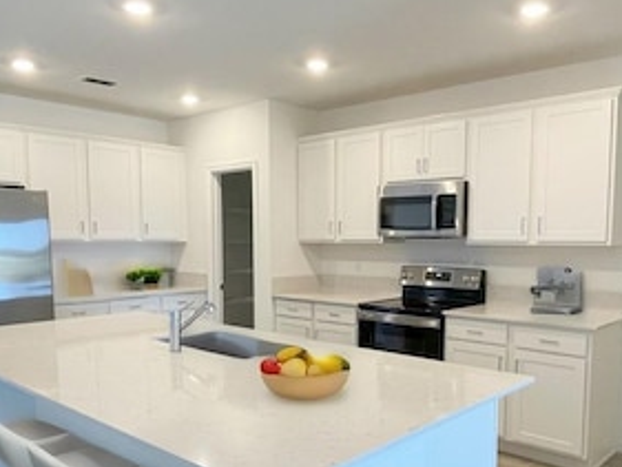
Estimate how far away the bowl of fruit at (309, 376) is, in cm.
193.0
